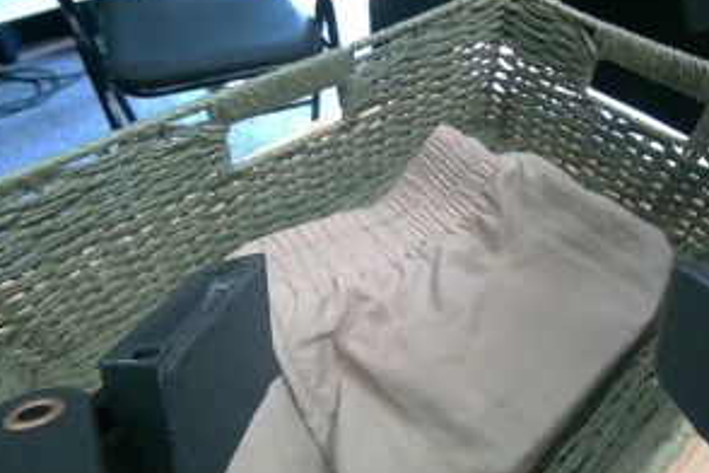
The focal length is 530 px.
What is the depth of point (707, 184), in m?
0.327
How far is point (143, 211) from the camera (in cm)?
27.6
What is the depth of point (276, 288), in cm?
26.4
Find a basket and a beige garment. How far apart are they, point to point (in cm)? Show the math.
Basket: at (54, 252), depth: about 25.4 cm
Beige garment: at (469, 293), depth: about 28.8 cm
Difference across the image: about 20.7 cm
Depth difference = 28.8 - 25.4 = 3.4 cm
Distance = sqrt(difference across the image^2 + depth difference^2) = sqrt(20.7^2 + 3.4^2) = 21.0 cm
